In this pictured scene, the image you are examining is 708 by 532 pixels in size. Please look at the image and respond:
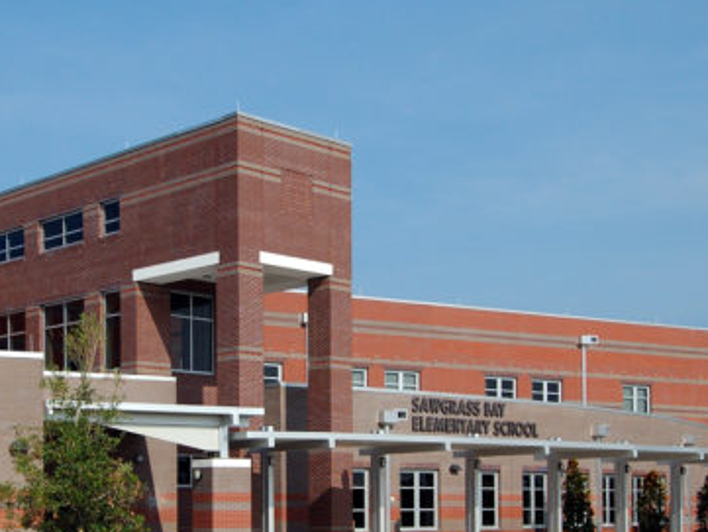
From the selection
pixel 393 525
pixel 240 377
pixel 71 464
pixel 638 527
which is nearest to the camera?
pixel 71 464

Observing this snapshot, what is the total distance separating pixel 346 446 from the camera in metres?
37.0

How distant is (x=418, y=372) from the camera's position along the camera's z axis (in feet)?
172

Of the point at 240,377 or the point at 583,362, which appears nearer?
the point at 240,377

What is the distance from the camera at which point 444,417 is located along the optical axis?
40549 mm

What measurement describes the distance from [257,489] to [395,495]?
25.9ft

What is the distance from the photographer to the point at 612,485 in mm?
52163

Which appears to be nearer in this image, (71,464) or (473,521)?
(71,464)

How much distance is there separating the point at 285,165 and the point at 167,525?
993 centimetres

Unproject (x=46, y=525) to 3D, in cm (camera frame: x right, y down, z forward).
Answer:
(-328, 276, 1430)

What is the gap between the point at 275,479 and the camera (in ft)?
128

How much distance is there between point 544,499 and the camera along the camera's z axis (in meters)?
49.1

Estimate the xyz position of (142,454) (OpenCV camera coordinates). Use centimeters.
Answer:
(-539, 480, 3439)

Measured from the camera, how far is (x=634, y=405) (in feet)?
199

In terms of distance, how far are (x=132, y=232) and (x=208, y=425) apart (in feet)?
23.8

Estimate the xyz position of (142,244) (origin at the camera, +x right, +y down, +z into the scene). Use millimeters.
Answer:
(-5848, -599, 37533)

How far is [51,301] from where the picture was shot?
40.6 meters

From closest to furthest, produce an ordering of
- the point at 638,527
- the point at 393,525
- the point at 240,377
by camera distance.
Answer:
1. the point at 240,377
2. the point at 393,525
3. the point at 638,527

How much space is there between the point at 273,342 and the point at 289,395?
8.08 m

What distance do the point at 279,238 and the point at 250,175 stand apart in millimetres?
1881

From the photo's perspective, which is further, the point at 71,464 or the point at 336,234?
the point at 336,234

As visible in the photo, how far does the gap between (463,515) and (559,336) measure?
1396cm

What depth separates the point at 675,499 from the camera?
45.0m
